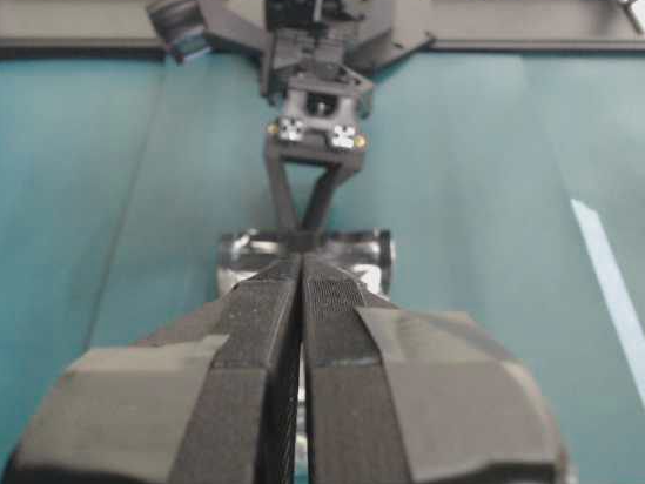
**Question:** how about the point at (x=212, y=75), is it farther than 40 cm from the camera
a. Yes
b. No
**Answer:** a

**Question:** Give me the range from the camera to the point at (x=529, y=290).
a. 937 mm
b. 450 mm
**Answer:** b

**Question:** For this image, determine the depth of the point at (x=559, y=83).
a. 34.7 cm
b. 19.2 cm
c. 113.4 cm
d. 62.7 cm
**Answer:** d

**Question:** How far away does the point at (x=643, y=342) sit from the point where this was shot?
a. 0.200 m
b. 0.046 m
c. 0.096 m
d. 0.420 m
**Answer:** d

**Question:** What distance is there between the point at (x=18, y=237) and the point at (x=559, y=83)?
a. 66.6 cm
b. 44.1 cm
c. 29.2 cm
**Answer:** b

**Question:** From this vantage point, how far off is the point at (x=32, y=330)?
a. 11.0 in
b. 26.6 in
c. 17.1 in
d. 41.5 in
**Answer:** c

